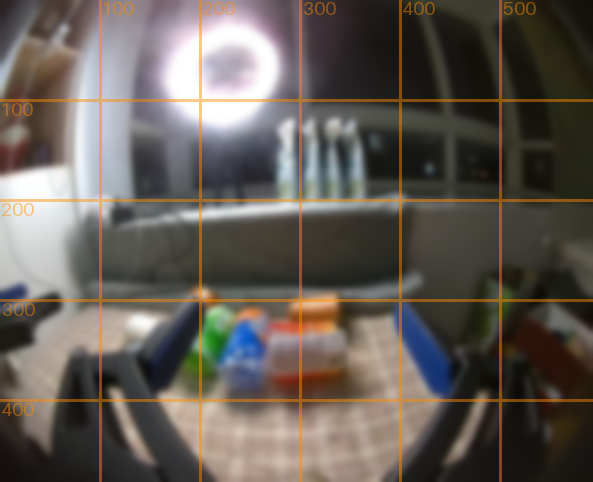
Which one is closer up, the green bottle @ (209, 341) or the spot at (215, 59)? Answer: The green bottle @ (209, 341).
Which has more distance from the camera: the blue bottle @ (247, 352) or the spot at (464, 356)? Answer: The blue bottle @ (247, 352).
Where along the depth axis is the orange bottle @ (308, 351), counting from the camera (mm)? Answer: 248 millimetres.
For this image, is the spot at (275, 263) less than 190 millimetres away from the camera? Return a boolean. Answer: False
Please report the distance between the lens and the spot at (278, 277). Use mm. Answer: 472 millimetres.
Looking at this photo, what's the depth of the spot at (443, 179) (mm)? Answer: 1211 millimetres.
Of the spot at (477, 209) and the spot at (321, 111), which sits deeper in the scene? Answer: The spot at (321, 111).
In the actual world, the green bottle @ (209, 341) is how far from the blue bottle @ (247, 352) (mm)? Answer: 71 millimetres.
